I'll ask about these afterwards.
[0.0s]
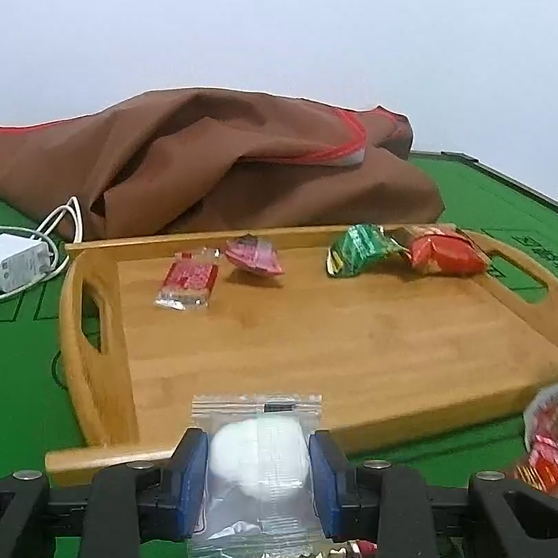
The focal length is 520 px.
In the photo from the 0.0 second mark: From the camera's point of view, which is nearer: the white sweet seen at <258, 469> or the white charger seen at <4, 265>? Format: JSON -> {"result": "white sweet"}
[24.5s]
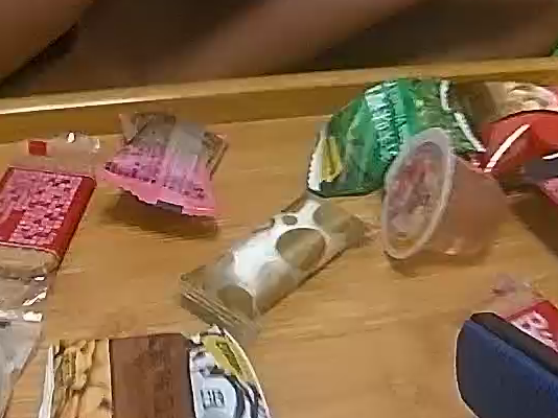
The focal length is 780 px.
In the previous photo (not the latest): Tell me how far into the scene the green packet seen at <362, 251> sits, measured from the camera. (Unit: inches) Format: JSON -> {"result_in": 16.5}
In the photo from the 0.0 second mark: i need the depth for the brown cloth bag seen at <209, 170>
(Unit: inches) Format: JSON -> {"result_in": 16.2}
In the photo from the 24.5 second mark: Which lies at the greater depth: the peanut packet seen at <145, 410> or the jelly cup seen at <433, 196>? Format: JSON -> {"result": "jelly cup"}
